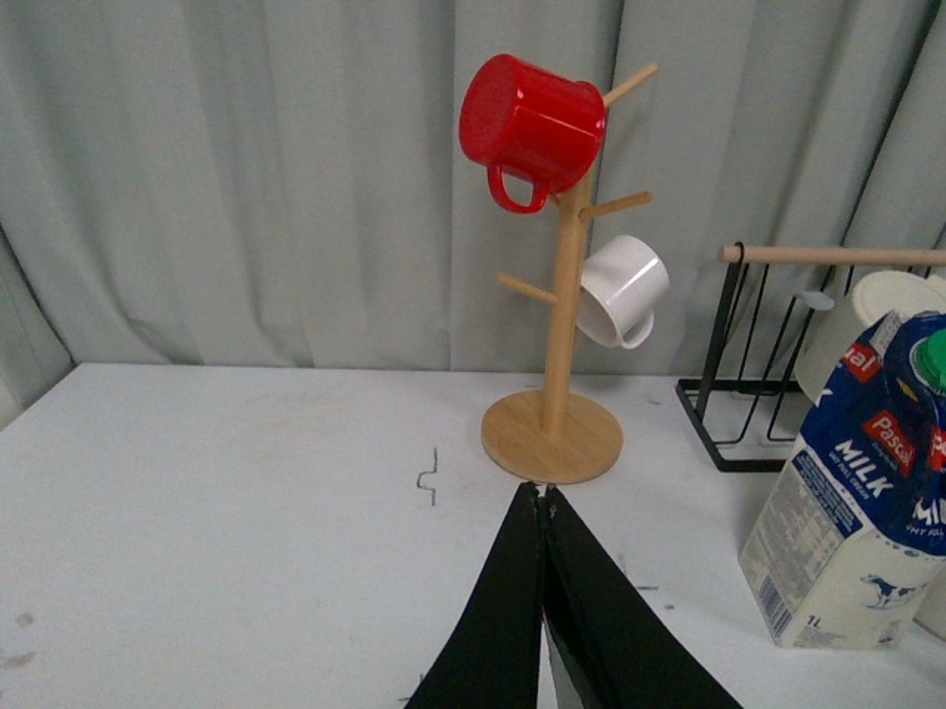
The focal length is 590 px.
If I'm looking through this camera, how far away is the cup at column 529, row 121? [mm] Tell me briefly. Somewhere near 347 mm.
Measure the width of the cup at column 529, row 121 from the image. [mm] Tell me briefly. That'd be about 91 mm.
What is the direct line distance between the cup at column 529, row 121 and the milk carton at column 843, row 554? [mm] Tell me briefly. approx 297 mm
